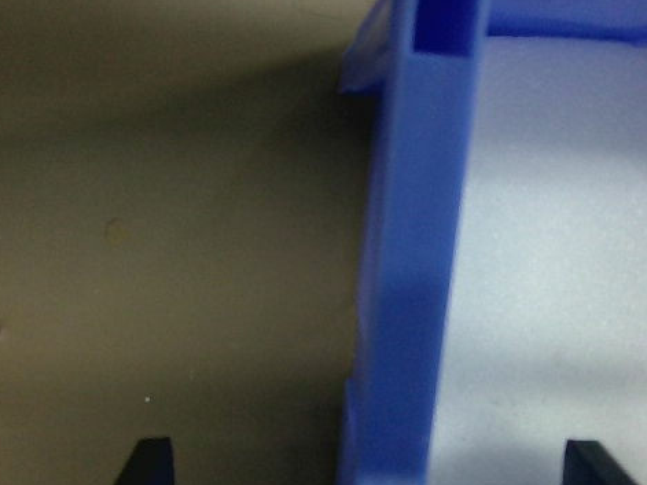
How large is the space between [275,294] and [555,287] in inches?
3.83

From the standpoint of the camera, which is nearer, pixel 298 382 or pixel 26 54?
pixel 26 54

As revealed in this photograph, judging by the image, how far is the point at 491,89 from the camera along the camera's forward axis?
21.2cm

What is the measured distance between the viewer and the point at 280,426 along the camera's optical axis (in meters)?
0.230

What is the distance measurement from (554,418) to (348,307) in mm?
84

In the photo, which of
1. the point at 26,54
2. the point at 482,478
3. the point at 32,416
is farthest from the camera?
the point at 32,416

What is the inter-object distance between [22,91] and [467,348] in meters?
0.173

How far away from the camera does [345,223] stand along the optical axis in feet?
0.721

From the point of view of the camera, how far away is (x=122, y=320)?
0.218m

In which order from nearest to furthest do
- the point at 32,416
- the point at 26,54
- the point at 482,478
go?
the point at 482,478, the point at 26,54, the point at 32,416

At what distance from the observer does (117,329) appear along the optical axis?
218 mm

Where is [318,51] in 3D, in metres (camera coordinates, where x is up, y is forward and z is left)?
(0.063, 0.210, 0.002)

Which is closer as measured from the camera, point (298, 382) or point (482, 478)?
point (482, 478)

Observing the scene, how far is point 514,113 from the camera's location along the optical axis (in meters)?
0.213

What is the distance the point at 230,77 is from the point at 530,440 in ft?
0.542

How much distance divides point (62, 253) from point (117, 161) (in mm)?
37

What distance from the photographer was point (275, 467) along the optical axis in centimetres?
23.2

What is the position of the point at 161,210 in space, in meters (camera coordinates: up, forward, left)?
(0.011, 0.213, 0.055)

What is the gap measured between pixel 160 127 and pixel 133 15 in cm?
3.6

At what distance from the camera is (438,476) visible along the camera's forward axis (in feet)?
0.748

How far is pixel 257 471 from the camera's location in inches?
4.91

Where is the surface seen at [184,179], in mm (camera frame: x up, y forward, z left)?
(21, 212, 46)
